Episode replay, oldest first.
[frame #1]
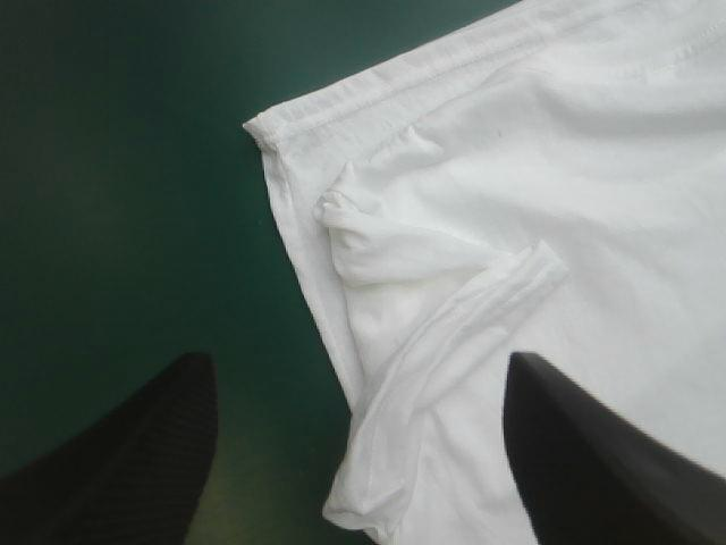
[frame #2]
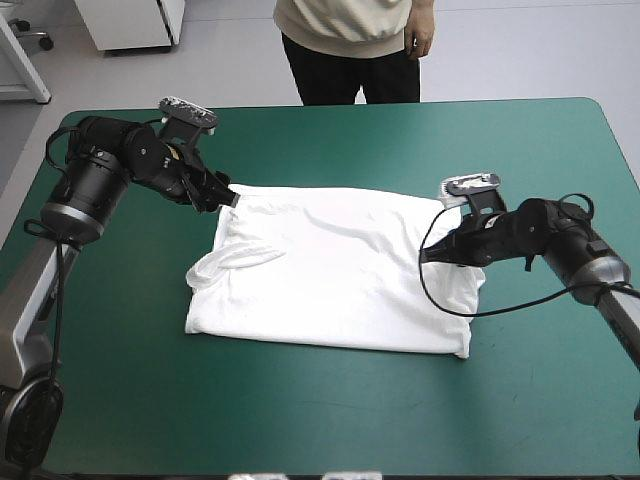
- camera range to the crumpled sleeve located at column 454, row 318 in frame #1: 0.29 meters
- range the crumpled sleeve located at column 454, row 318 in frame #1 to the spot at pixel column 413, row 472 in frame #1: 0.08 meters
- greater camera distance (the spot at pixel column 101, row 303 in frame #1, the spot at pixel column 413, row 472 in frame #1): the spot at pixel column 101, row 303 in frame #1
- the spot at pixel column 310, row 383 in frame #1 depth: 0.31 meters
